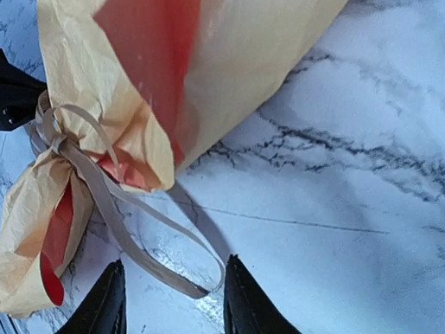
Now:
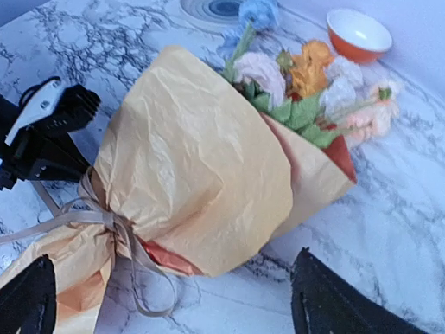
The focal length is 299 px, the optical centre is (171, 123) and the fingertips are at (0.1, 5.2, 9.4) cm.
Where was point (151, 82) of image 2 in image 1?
out of view
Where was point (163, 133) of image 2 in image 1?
[72, 10]
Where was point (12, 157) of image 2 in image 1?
out of view
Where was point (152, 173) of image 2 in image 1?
[79, 65]
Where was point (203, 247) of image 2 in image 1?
[152, 141]
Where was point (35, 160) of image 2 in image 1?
out of view
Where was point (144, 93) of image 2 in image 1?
out of view
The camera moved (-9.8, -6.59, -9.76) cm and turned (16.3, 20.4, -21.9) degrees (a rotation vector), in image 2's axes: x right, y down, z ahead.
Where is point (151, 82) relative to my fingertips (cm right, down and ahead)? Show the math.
In image 1: out of view, so can't triangulate
Depth by eye ≈ 28.4 cm
Right of the camera = (x − centre x) × depth ÷ focal length = (151 − 171) × 28.4 ÷ 299 = -1.9 cm
Down from the camera = (y − centre y) × depth ÷ focal length = (82 − 123) × 28.4 ÷ 299 = -3.9 cm
Offset = (right, down, depth) − fingertips = (-1.9, -3.9, 28.4) − (0.1, 5.2, 9.4) = (-2.0, -9.1, 19.0) cm
Is that point where the fingertips would close? no
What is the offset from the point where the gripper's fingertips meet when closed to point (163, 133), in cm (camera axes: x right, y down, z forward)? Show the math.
In image 1: (72, 10)
Lens distortion: noticeable, but triangulation still works here
Corrected for the turn = (72, 10) rotated by (-16.3, -20.4, 21.9) degrees = (-8, 36)
Parallax in x = -8 − 163 = -171 px
Pixels from centre = -8 − 171 = -179 px
Depth = (focal length × move right − pixels from centre × move ahead) ÷ parallax = (299 × (-9.8) − (-179) × (-9.76)) ÷ (-171) = (-2930.2 − 1747.04) ÷ (-171) = -4677.24 ÷ (-171) = 27.4 cm
Right of the camera = (x − centre x) × depth ÷ focal length = (163 − 171) × 27.4 ÷ 299 = -0.7 cm
Down from the camera = (y − centre y) × depth ÷ focal length = (133 − 123) × 27.4 ÷ 299 = 0.9 cm
Offset = (right, down, depth) − fingertips = (-0.7, 0.9, 27.4) − (0.1, 5.2, 9.4) = (-0.8, -4.3, 18.0) cm
Is that point where the fingertips would close? no
